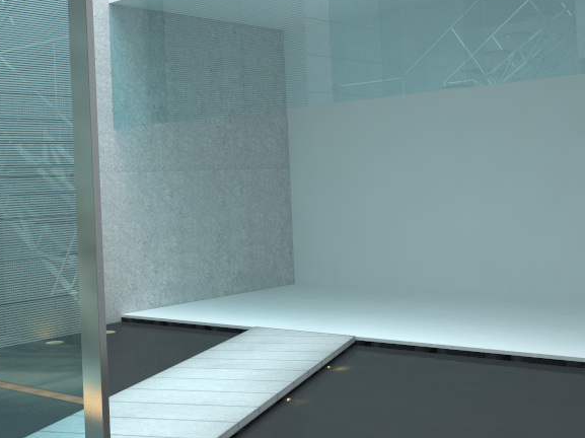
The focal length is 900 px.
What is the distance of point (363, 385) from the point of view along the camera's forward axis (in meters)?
4.87

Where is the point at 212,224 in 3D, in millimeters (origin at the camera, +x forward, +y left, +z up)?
(8482, 756, -50)

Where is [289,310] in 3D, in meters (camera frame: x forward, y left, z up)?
(7.42, 0.03, -0.75)

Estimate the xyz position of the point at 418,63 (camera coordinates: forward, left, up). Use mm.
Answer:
(5633, -793, 982)

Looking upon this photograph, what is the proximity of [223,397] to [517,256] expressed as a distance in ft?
13.3

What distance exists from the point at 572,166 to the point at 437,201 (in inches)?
51.6

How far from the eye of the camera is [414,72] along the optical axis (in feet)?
18.5

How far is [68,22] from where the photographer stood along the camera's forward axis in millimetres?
2914

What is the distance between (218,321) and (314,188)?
2.57 meters

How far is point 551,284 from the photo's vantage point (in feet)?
24.9

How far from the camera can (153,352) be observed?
6.13 meters

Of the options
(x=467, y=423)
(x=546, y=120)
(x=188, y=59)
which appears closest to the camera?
(x=467, y=423)

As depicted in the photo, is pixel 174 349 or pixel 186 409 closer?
pixel 186 409

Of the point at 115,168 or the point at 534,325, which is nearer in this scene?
the point at 534,325

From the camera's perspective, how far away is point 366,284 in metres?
8.82

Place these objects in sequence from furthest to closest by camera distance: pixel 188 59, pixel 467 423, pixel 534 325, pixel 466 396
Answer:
pixel 188 59 → pixel 534 325 → pixel 466 396 → pixel 467 423

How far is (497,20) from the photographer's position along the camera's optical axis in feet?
17.3

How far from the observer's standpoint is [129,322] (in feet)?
24.7

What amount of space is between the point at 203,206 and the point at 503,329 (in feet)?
10.9

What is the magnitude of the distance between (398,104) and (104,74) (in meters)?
2.76

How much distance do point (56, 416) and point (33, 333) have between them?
29 centimetres

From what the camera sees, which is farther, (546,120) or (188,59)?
(546,120)

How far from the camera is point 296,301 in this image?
798cm
